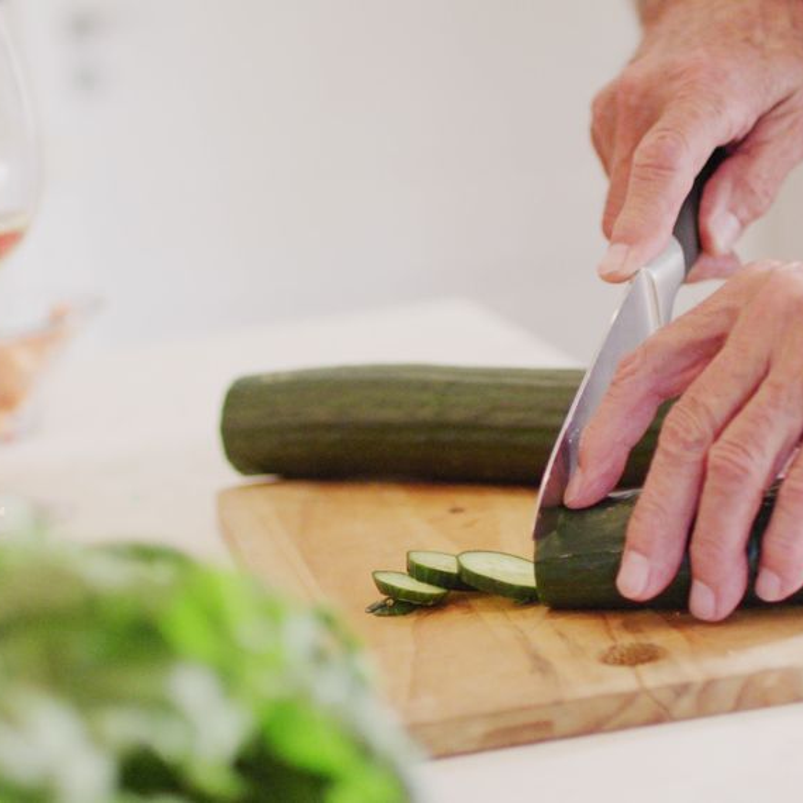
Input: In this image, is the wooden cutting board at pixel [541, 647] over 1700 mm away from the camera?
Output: No.
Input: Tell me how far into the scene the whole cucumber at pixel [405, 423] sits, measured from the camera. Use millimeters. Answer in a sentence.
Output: The z-distance from the camera to the whole cucumber at pixel [405, 423] is 1068 mm.
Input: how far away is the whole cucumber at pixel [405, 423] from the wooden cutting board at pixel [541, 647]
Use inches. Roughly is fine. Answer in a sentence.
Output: The direct distance between the wooden cutting board at pixel [541, 647] and the whole cucumber at pixel [405, 423] works out to 9 in.
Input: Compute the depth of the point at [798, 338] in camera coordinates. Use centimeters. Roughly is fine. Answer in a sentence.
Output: Measured from the camera, the point at [798, 338] is 86 cm away.
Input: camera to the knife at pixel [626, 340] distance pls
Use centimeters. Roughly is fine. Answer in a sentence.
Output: The knife at pixel [626, 340] has a depth from the camera of 95 cm.
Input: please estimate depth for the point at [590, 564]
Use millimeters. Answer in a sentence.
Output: Along the camera's viewing axis, the point at [590, 564] is 875 mm out.
